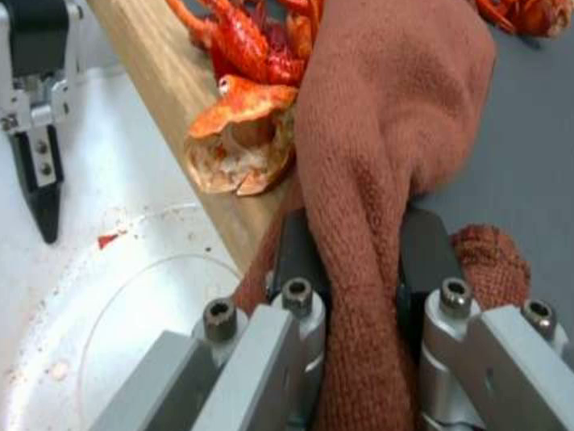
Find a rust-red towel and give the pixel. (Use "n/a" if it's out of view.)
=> (393, 85)
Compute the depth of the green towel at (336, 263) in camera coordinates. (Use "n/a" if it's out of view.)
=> n/a
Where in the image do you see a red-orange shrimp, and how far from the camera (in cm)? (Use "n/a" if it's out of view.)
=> (255, 44), 16.5 centimeters
